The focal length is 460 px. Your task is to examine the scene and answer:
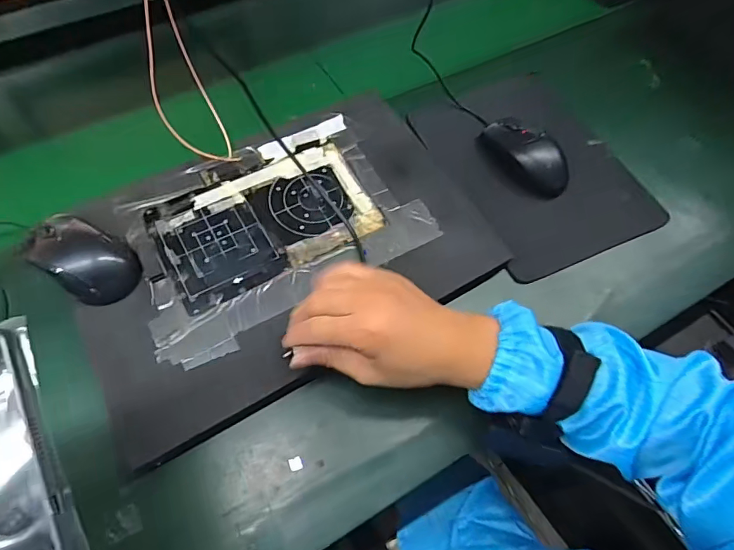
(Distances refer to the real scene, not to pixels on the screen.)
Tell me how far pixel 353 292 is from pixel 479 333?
0.350 feet

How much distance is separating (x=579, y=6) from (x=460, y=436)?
0.693 metres

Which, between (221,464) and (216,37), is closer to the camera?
(221,464)

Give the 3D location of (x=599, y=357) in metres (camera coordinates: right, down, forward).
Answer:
(0.176, 0.063, 0.362)

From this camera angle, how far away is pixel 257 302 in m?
0.421

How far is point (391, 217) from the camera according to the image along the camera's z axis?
472 mm

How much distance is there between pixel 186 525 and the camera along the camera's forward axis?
362 mm

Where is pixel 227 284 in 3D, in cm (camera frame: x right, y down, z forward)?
(-13.1, 0.9, 42.7)

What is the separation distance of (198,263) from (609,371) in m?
0.359

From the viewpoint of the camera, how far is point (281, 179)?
0.482 metres

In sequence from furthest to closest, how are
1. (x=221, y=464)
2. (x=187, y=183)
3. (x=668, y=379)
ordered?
1. (x=187, y=183)
2. (x=221, y=464)
3. (x=668, y=379)

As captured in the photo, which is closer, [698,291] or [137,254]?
[137,254]

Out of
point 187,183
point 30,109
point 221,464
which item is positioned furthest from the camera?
point 30,109

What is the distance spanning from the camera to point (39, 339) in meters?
0.406

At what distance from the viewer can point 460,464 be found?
1.985ft

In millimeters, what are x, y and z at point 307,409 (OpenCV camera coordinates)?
(-53, 118, 407)

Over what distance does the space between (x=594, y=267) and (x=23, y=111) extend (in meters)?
0.822

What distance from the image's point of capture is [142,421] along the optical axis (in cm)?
36.9

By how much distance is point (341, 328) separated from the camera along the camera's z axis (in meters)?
0.341

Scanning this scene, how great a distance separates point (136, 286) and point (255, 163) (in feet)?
0.573

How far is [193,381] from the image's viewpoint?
1.270 feet

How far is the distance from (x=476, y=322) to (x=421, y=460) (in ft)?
0.437

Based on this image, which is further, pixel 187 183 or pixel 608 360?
pixel 187 183
